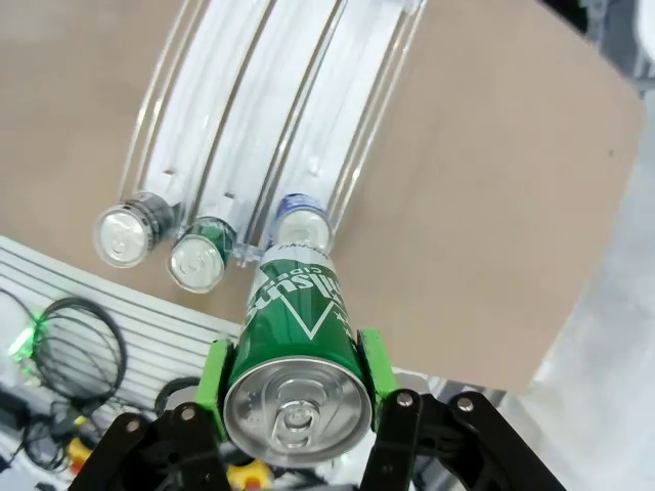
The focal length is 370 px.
- dist the spot at pixel column 71, row 81 to the spot at pixel column 335, row 400 (centimetres): 48.7
- dist the spot at pixel column 237, row 142 to the spot at pixel column 421, row 28 (centimetres): 26.7
- dist the spot at pixel column 36, row 235 to the spot at pixel column 429, row 269 (centimetres): 55.6
- closest to lens, the spot at pixel column 335, row 400 or the spot at pixel column 421, row 28: spot at pixel column 335, row 400
